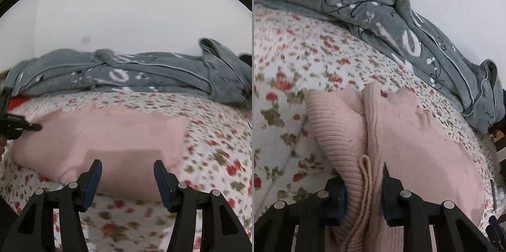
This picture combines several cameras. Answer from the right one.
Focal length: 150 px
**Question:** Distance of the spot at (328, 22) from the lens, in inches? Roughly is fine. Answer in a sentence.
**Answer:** The z-distance from the camera to the spot at (328, 22) is 13 inches.

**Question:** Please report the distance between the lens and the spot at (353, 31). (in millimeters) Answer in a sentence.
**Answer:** In camera coordinates, the spot at (353, 31) has a depth of 365 millimeters.

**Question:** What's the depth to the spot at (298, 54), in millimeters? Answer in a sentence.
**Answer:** The camera sees the spot at (298, 54) at a depth of 185 millimeters.

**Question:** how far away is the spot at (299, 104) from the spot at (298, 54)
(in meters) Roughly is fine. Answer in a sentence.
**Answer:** The actual distance between the spot at (298, 54) and the spot at (299, 104) is close to 0.11 meters.

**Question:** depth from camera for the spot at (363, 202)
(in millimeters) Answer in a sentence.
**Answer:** In camera coordinates, the spot at (363, 202) has a depth of 85 millimeters.

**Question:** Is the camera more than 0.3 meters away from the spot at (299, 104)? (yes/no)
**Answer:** no

